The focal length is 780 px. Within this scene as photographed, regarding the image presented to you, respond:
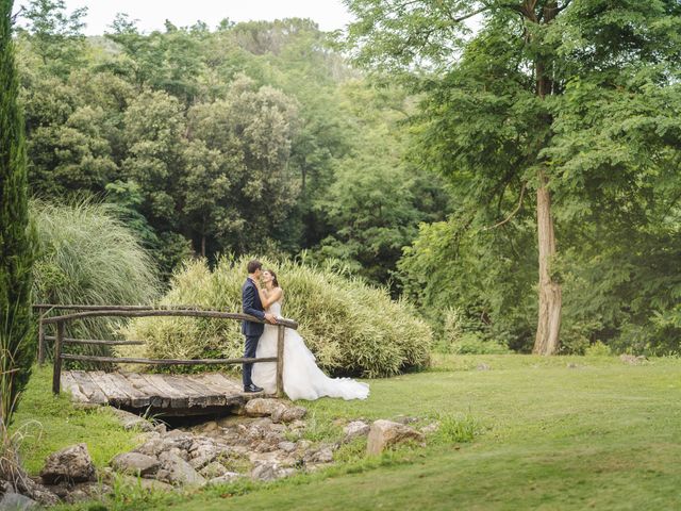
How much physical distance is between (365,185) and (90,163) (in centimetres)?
1166

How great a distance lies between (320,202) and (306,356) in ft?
79.7

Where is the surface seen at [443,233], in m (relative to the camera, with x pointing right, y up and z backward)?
(2.79, 0.59, -21.11)

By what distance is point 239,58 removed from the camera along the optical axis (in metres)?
40.6

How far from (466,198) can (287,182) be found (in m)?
14.4

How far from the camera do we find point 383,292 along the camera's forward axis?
647 inches

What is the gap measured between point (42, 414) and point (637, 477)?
6.65 m

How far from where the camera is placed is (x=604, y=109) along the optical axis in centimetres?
1547

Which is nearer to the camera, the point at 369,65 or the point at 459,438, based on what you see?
the point at 459,438

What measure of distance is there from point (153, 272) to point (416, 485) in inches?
613

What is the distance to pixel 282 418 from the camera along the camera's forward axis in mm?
9656

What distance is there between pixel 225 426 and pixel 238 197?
2363 centimetres

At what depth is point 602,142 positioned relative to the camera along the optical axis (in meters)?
15.1

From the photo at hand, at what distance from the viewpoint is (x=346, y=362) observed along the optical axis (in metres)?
13.9

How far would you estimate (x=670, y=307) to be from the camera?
1908cm

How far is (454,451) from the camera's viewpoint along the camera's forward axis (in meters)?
6.79

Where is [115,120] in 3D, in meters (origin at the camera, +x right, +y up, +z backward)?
(-8.87, 5.31, -30.59)

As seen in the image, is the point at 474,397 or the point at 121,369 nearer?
the point at 474,397

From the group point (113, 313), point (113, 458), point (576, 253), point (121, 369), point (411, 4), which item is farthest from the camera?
point (576, 253)

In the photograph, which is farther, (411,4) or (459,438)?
(411,4)

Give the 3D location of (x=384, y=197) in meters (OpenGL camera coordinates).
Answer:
(1.90, 2.49, -33.38)

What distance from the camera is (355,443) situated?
25.8 feet

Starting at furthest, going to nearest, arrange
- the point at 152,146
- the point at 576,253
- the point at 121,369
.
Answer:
1. the point at 152,146
2. the point at 576,253
3. the point at 121,369
